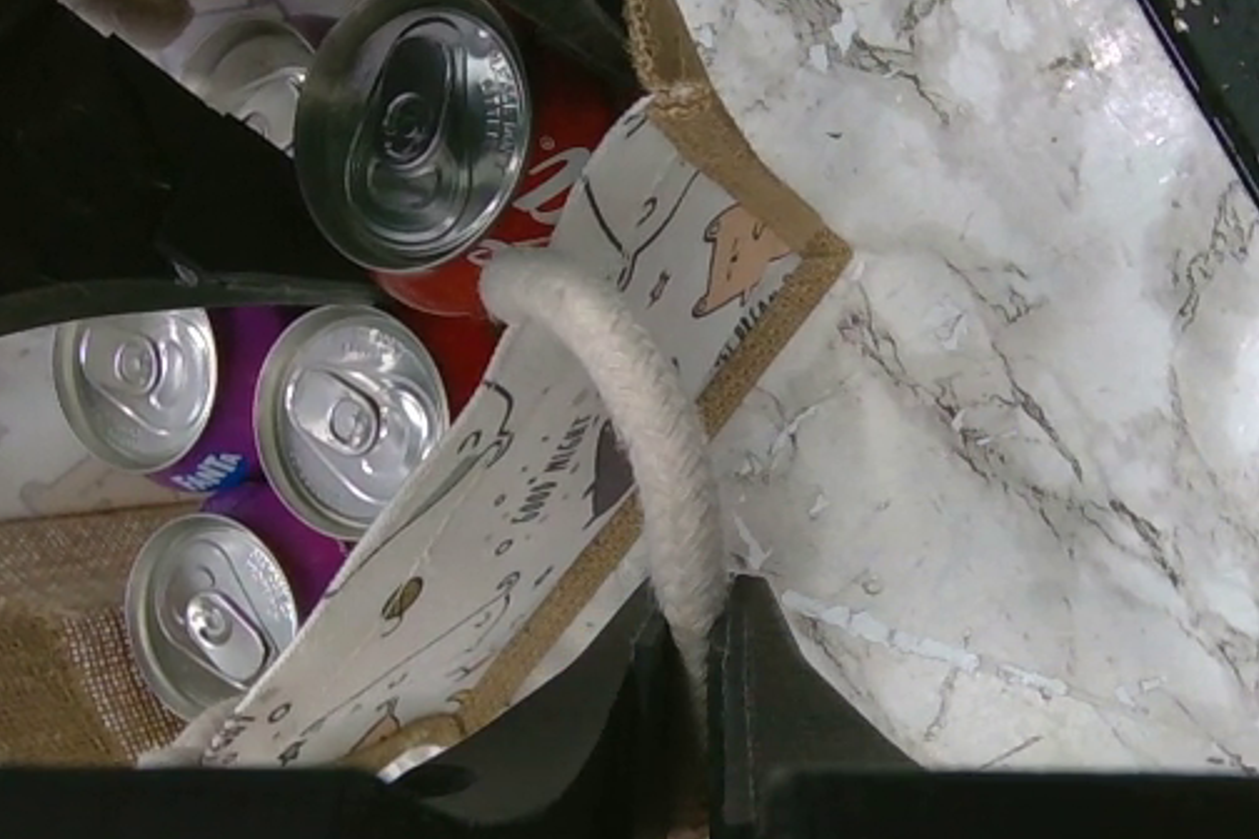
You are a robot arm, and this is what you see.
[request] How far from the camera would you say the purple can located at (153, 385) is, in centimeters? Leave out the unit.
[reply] 23.8
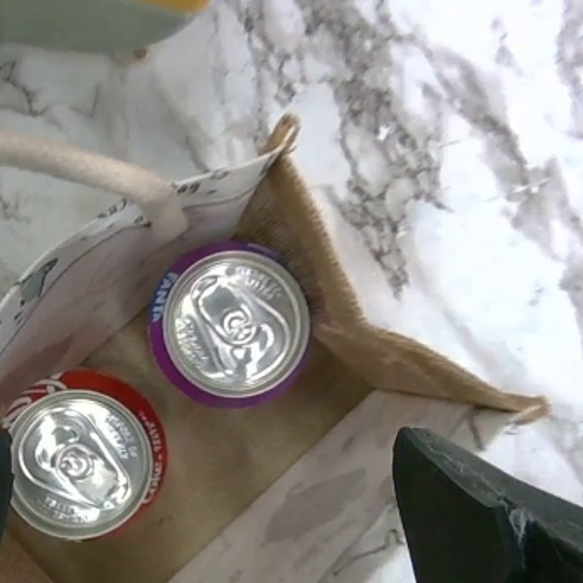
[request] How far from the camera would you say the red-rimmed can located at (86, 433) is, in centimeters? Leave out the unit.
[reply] 23.7
